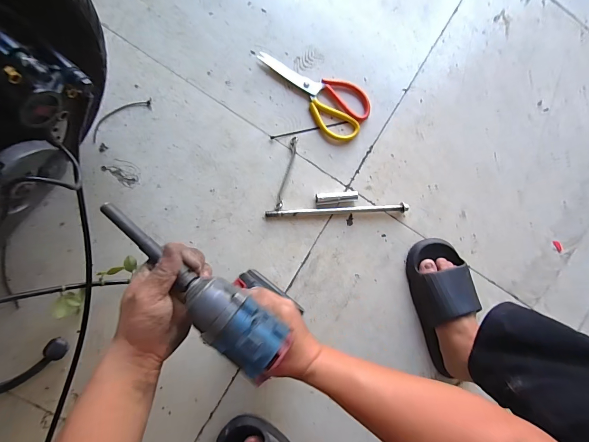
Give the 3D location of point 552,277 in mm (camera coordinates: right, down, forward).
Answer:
(546, 120, 653)

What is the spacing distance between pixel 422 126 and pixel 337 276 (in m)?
0.343

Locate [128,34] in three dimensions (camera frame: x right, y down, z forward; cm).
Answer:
(-28.8, -32.3, 53.7)

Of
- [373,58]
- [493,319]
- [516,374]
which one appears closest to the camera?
[516,374]

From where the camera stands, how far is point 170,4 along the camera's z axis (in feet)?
1.801

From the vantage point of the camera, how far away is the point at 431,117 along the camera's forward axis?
620 mm

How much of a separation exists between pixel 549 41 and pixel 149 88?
0.818 metres

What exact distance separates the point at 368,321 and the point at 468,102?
0.484 m

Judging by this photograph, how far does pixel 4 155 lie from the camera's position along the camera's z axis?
0.939 feet

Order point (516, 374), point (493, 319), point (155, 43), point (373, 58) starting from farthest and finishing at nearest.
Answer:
point (373, 58) > point (155, 43) > point (493, 319) > point (516, 374)

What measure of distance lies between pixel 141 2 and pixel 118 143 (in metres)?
0.253

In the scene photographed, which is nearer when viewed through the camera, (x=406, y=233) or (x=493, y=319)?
(x=493, y=319)

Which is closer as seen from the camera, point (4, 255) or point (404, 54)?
point (4, 255)

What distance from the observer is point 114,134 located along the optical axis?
52.6cm

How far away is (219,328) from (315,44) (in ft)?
1.760

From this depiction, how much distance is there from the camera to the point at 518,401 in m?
0.416

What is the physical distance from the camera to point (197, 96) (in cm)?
55.6

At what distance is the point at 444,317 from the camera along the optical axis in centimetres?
56.6

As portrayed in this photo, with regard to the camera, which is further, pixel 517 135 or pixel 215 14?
pixel 517 135

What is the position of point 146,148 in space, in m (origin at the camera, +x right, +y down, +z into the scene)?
(-0.259, -0.127, 0.540)

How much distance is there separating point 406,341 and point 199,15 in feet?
2.362

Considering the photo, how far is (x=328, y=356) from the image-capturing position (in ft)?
1.213

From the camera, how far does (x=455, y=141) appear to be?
2.063 ft
